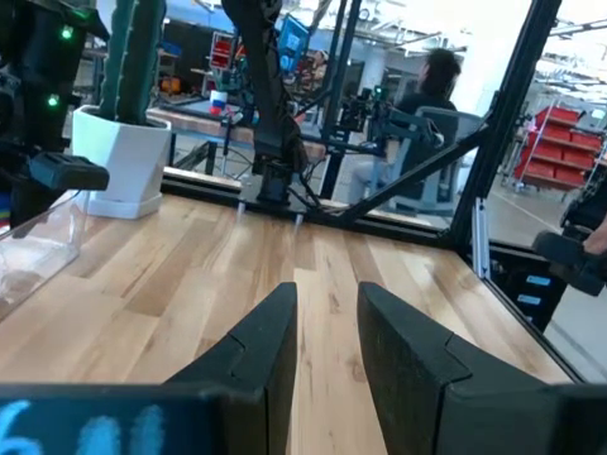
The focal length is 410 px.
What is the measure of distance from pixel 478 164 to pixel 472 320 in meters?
0.323

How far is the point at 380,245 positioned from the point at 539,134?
194.53 inches

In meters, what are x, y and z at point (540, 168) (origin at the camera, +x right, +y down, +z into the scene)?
(2.814, -0.698, 4.907)

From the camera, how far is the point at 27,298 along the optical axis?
38.0cm

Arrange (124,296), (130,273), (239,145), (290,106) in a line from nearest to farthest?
(124,296), (130,273), (290,106), (239,145)

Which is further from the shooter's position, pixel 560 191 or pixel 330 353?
pixel 560 191

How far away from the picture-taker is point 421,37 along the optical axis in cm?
417.0

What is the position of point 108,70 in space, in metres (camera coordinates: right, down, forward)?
(-0.268, -0.215, 0.553)

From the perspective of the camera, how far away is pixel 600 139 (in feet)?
15.314

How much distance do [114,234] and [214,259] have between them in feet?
0.463

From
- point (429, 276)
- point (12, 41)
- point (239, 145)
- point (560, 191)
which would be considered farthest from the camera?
point (560, 191)

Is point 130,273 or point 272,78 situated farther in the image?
point 272,78

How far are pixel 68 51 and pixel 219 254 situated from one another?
0.985ft

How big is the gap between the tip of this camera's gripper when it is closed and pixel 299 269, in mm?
463

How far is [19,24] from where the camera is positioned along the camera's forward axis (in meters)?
0.322

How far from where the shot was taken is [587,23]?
14.568 feet

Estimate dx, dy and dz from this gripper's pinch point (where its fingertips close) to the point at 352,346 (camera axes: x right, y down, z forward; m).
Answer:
(0.043, 0.104, 0.316)

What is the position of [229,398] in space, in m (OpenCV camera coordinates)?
(-0.006, 0.015, 0.035)

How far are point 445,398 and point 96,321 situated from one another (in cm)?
38.4

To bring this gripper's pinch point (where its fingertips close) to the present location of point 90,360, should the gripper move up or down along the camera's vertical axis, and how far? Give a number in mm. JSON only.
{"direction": "down", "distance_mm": 88}

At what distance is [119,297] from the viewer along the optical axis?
1.362 feet

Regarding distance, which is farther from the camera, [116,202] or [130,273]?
[116,202]

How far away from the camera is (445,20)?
162.47 inches

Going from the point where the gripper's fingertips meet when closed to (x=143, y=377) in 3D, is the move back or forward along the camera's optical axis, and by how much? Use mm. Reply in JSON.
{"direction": "forward", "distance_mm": 213}

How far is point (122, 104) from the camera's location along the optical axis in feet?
1.869

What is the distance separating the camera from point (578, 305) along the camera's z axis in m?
3.152

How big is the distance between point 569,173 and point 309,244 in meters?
5.249
